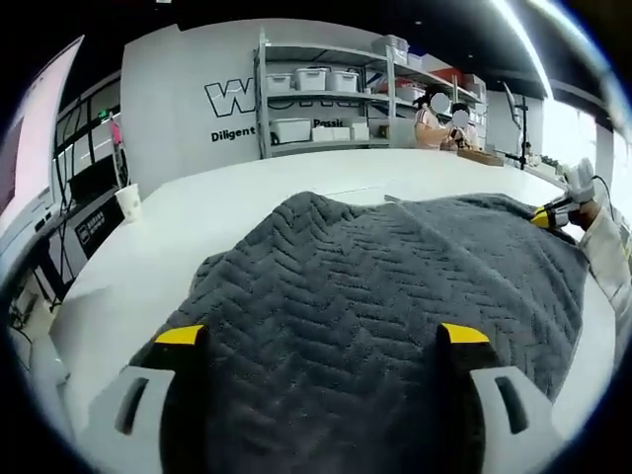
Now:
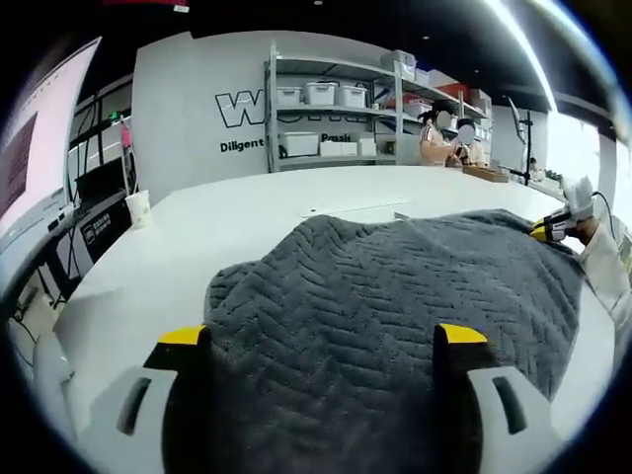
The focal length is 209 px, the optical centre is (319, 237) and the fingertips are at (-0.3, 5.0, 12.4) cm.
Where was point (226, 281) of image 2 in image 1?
[210, 269]
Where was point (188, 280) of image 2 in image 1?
[177, 270]
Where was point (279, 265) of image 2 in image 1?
[252, 250]
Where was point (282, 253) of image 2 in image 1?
[257, 237]
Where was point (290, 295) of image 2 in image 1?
[261, 281]
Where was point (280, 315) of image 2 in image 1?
[247, 302]
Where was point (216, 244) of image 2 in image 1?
[206, 233]
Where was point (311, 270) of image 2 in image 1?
[287, 254]
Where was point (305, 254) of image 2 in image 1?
[282, 237]
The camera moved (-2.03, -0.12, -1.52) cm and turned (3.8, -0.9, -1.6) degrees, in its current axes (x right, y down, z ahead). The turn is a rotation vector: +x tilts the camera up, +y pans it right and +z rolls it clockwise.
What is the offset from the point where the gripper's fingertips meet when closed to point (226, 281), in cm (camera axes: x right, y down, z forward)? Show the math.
Same point in image 1: (210, 269)
Lens distortion: too large to triangulate
Estimated depth ~ 20.2 cm
Right of the camera ~ -9.8 cm
Down from the camera ~ 4.7 cm
From the fingertips = (right, down, depth) - fingertips = (-9.8, 4.7, 20.2) - (-0.3, 5.0, 12.4) = (-9.5, -0.3, 7.8) cm
Between the fingers? no
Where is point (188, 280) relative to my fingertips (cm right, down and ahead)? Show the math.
Same point in image 1: (177, 270)
Lens distortion: too large to triangulate
Estimated depth ~ 21.1 cm
Right of the camera ~ -15.8 cm
Down from the camera ~ 5.3 cm
From the fingertips = (right, down, depth) - fingertips = (-15.8, 5.3, 21.1) - (-0.3, 5.0, 12.4) = (-15.5, 0.3, 8.7) cm
Between the fingers? no
